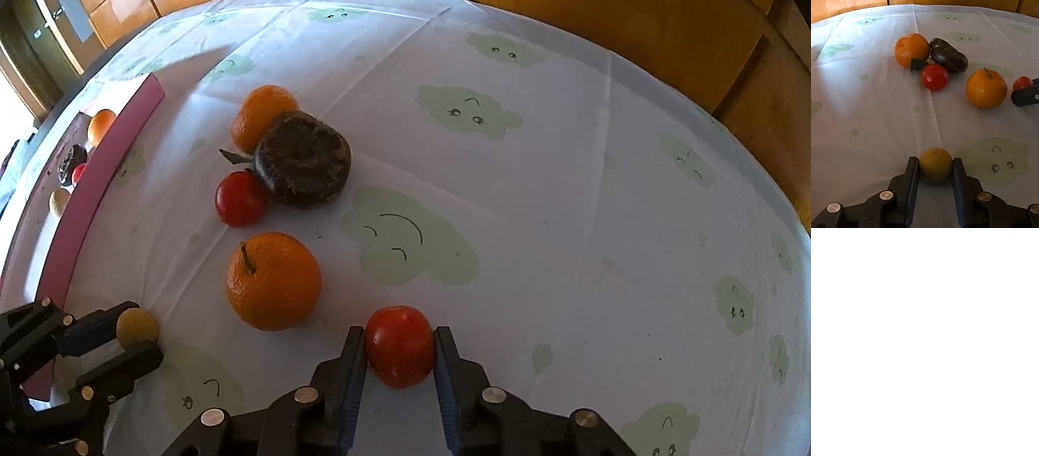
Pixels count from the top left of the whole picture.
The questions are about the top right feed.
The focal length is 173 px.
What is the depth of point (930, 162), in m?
0.108
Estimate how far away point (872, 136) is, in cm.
13.6
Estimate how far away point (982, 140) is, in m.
0.143
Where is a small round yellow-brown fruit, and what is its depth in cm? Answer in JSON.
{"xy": [936, 165], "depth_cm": 10.7}
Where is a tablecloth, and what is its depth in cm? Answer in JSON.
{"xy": [867, 101], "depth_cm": 15.9}
